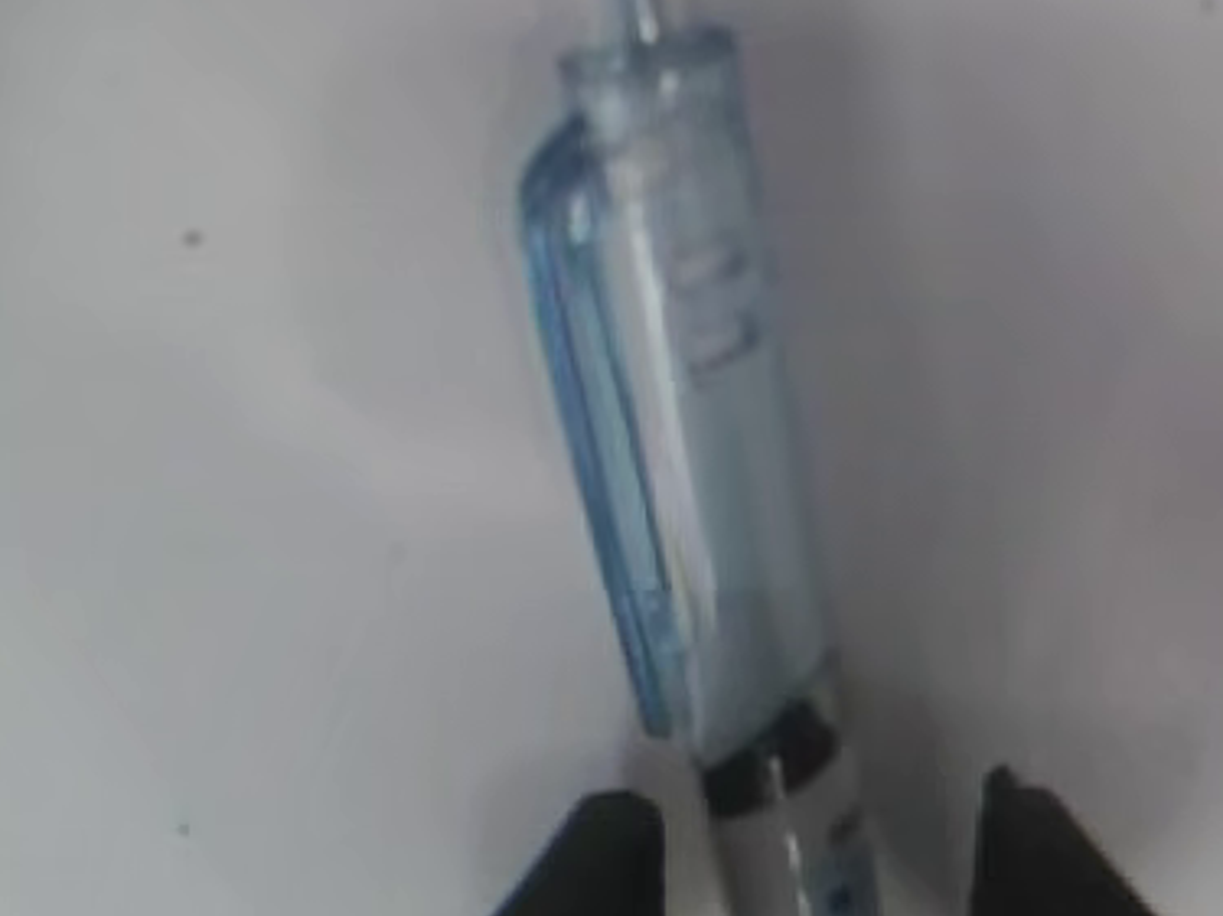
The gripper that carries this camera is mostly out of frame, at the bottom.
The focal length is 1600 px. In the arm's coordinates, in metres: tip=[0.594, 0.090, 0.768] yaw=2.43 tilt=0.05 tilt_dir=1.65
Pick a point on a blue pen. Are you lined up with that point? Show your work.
Blue pen: pixel (728, 738)
Where the gripper would land: (822, 903)
Gap right in the image: about -0.007 m
Gap up in the image: about 0.017 m
Image right, in the arm's axes = (cos(yaw), sin(yaw)) = (cos(2.43), sin(2.43)) = (-0.757, 0.653)
Image up, in the arm's axes = (-sin(yaw), cos(yaw)) = (-0.653, -0.757)
Move = gap right * image right + gap up * image up = -0.007 * (-0.757, 0.653) + 0.017 * (-0.653, -0.757) = (-0.006, -0.017) m
Goal = tip + move = (0.594, 0.090) + (-0.006, -0.017) = (0.588, 0.073) m
Length of the move = sqrt((-0.006)^2 + (-0.017)^2) = 0.018 m
Lined up (within 0.02 m)? 0.018 < 0.02, so yes
